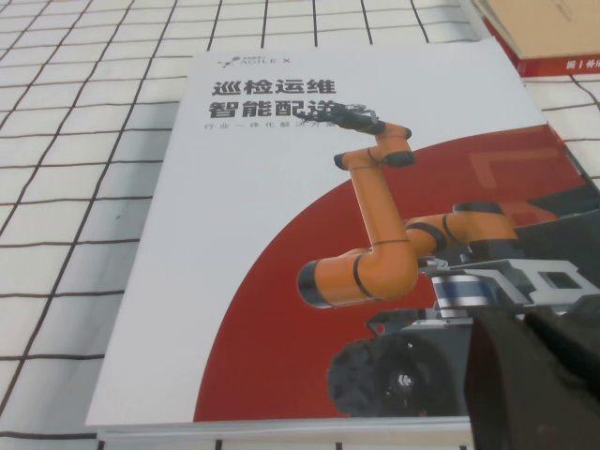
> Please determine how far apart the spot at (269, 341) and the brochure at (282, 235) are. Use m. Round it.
The distance separating the spot at (269, 341) and the brochure at (282, 235) is roughly 0.06 m.
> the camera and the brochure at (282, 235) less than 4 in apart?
no
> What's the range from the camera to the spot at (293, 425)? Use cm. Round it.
From the viewpoint of this photo, the spot at (293, 425) is 20 cm away.
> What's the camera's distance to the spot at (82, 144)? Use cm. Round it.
The spot at (82, 144) sits 40 cm from the camera.
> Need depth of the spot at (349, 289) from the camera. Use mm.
The range from the camera to the spot at (349, 289) is 226 mm.
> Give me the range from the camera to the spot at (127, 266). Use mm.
From the lens, the spot at (127, 266) is about 311 mm away.
